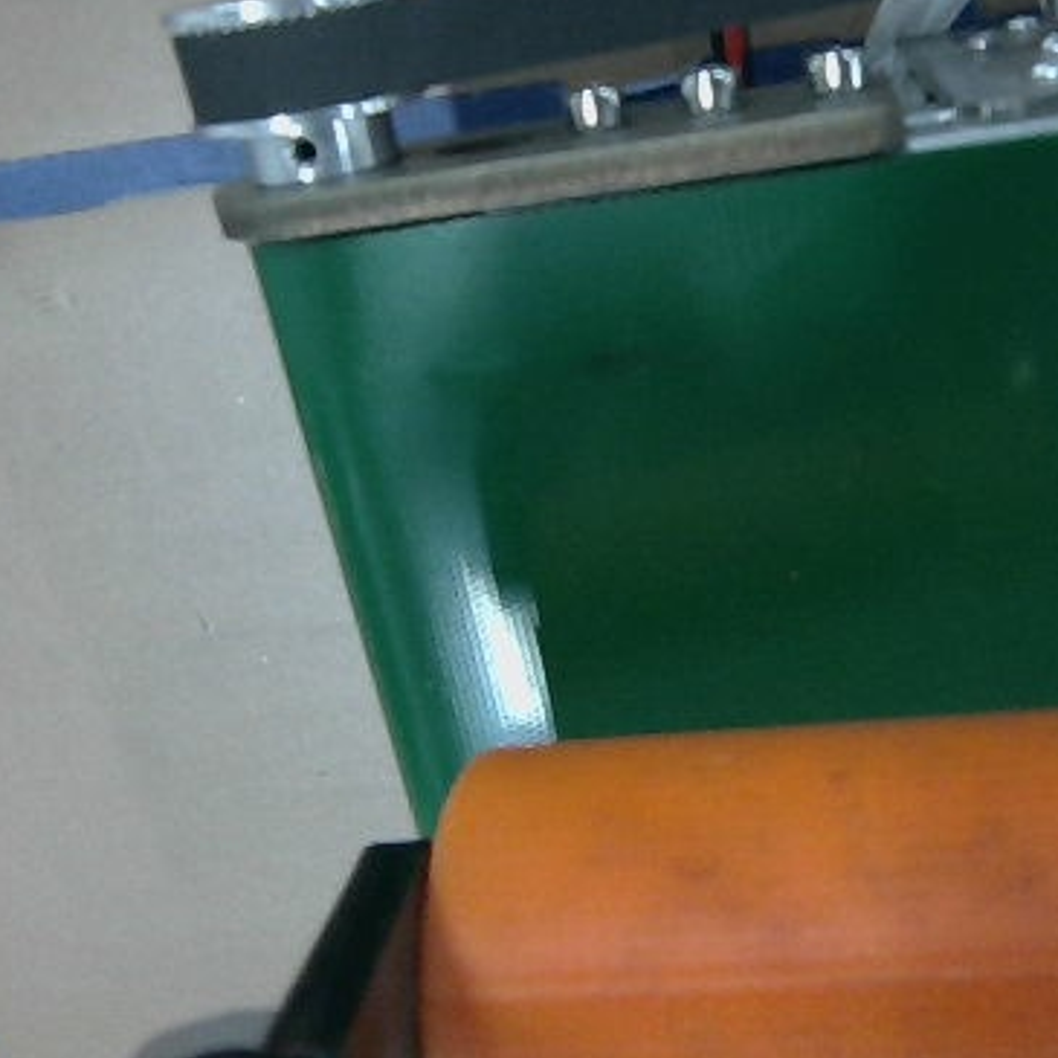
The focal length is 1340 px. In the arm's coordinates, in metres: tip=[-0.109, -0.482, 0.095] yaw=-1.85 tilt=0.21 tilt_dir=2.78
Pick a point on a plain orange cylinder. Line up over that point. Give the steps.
Plain orange cylinder: at (986, 894)
Where the gripper would land: (810, 759)
Offset right in the picture ~ 0.014 m
Offset up in the picture ~ 0.021 m (as if seen from straight overhead; perspective puts the point's pixel below the landing spot)
Picture right, in the arm's axes = (cos(yaw), sin(yaw)) = (cos(-1.85), sin(-1.85)) = (-0.276, -0.961)
Picture up, in the arm's axes = (-sin(yaw), cos(yaw)) = (0.961, -0.276)
Move = offset right * picture right + offset up * picture up = 0.014 * (-0.276, -0.961) + 0.021 * (0.961, -0.276) = (0.016, -0.019) m
New position = tip + move = (-0.109, -0.482) + (0.016, -0.019) = (-0.093, -0.501) m
Distance to move = sqrt(0.016**2 + (-0.019)**2) = 0.025 m
Lined up before the move (within 0.02 m)? 0.025 >= 0.02, so no
